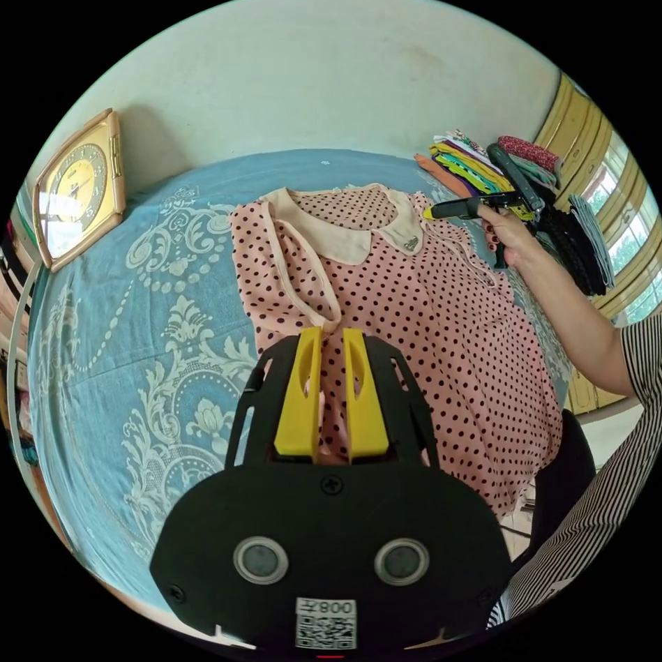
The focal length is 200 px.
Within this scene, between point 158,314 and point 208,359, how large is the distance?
122 mm

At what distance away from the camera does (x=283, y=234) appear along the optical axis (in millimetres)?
282

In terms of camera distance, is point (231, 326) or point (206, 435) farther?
point (231, 326)

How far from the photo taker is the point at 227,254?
0.926ft

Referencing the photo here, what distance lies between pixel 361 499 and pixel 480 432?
0.921 ft

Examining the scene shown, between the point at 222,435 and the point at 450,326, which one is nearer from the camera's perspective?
the point at 222,435

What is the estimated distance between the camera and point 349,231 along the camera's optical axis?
32.8 centimetres

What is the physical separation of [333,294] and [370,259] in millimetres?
112

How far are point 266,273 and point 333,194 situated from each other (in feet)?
0.897

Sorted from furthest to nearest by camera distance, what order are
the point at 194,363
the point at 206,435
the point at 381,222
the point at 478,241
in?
the point at 478,241 → the point at 381,222 → the point at 194,363 → the point at 206,435

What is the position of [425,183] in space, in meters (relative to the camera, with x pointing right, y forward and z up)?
(0.338, 0.539, 0.529)

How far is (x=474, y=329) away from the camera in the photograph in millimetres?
291

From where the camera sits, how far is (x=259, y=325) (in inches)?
8.74

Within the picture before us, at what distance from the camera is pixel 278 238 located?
27.9cm

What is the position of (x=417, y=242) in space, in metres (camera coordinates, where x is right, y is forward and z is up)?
(0.178, 0.360, 0.184)

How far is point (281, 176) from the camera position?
0.396m

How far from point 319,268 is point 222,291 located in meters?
0.146

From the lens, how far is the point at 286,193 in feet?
1.110

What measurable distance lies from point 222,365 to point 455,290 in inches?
15.75

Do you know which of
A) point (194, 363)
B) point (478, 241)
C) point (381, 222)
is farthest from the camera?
point (478, 241)

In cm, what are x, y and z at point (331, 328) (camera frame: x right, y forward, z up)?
(0.1, 23.4, 0.4)

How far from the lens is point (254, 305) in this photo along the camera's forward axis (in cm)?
23.2

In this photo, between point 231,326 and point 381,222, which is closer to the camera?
point 231,326
